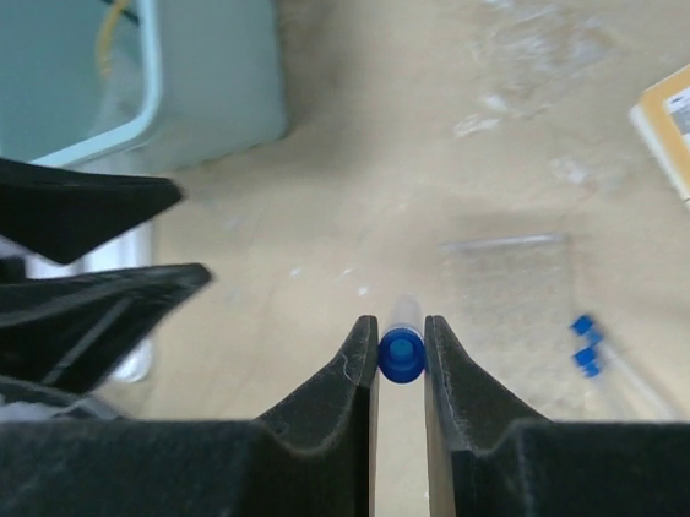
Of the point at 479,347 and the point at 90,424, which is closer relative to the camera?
the point at 90,424

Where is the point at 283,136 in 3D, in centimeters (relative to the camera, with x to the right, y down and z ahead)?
(-5.1, -10.5, 47.2)

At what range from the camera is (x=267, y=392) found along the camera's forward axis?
491mm

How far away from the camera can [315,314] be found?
457 mm

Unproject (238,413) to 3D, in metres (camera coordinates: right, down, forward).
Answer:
(-0.099, 0.147, 0.515)

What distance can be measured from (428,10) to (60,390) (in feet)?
1.10

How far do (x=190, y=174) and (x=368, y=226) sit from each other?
0.704 feet

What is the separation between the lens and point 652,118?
0.962 feet

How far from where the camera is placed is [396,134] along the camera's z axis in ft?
1.33

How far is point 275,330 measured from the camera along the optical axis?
48.4cm

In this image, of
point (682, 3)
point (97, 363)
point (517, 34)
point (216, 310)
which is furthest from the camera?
point (216, 310)

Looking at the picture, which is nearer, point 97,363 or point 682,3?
point 97,363

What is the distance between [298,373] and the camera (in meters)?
0.47

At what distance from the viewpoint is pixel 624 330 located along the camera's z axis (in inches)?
12.33

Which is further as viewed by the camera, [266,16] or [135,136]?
[266,16]

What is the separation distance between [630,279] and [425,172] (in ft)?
0.53

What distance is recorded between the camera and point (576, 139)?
32.8 cm

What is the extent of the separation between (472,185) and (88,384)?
26.1cm

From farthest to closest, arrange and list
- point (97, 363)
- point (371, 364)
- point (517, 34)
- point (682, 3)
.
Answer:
1. point (517, 34)
2. point (682, 3)
3. point (97, 363)
4. point (371, 364)

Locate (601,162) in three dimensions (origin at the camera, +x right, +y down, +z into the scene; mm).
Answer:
(161, -61, 320)

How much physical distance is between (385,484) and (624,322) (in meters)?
0.23

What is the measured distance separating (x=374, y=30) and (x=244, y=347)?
0.979 ft

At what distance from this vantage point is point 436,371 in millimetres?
101
